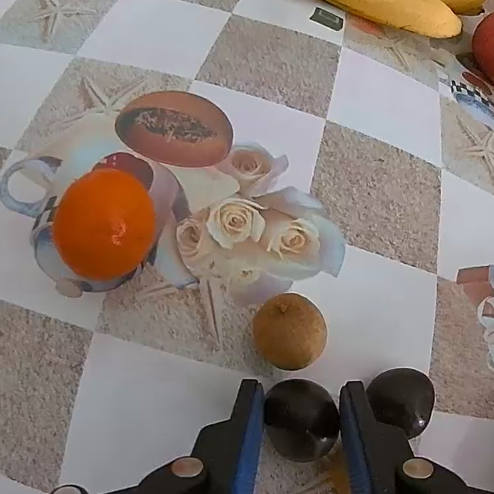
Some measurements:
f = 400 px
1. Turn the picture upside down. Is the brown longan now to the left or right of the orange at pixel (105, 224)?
left
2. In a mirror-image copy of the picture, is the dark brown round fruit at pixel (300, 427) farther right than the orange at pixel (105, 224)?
no
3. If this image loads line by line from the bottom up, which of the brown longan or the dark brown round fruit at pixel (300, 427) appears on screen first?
the dark brown round fruit
